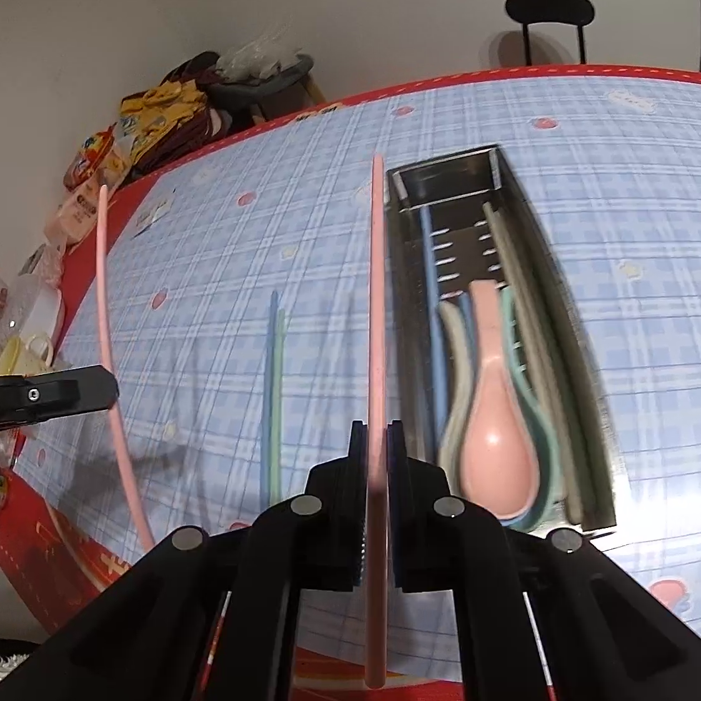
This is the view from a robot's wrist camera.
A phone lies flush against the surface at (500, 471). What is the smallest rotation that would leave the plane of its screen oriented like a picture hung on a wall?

approx. 74 degrees

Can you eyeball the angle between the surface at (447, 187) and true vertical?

approx. 5 degrees

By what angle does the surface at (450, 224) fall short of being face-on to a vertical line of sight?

approx. 1 degree

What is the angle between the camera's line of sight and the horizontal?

approx. 53 degrees

